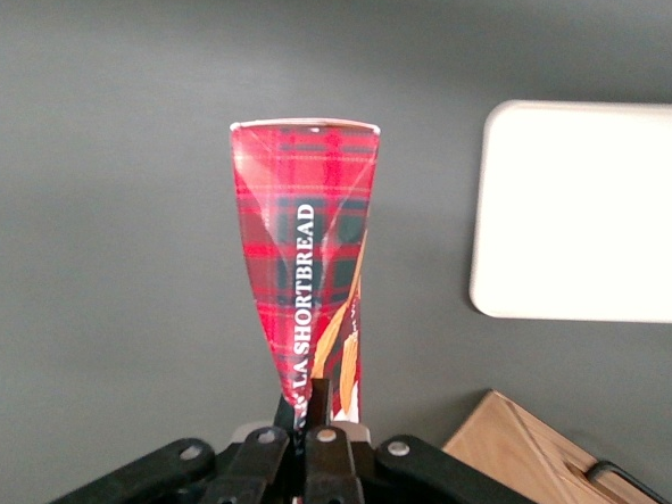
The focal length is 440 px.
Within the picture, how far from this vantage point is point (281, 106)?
1.720 ft

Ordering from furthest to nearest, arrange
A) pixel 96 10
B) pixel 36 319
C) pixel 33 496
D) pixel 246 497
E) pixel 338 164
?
pixel 33 496
pixel 36 319
pixel 96 10
pixel 338 164
pixel 246 497

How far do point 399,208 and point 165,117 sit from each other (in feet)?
0.998

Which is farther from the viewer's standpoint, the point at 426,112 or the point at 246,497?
the point at 426,112

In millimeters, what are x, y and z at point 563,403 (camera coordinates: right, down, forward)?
(315, 210, 606)

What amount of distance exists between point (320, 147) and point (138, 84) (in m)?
0.498

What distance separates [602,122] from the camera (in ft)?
1.684

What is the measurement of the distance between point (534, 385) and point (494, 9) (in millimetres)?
477

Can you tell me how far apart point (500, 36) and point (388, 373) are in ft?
1.439

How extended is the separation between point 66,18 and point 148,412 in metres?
0.510

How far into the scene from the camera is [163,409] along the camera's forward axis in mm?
619

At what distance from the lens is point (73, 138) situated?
53.6 cm

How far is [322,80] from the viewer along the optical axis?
0.517 m

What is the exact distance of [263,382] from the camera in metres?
0.607

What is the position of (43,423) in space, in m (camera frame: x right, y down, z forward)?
(-0.422, 0.248, 0.629)

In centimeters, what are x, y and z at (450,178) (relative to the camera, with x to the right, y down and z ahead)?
(14.0, -9.0, 53.9)

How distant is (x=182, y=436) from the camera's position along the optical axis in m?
0.629

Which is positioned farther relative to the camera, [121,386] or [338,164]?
[121,386]

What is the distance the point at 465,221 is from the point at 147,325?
44.0 cm

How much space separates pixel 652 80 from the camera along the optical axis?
0.510 metres

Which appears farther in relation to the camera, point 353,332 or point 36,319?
point 36,319

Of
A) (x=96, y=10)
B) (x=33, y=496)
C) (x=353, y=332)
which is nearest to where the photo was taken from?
(x=353, y=332)

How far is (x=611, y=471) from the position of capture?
594mm
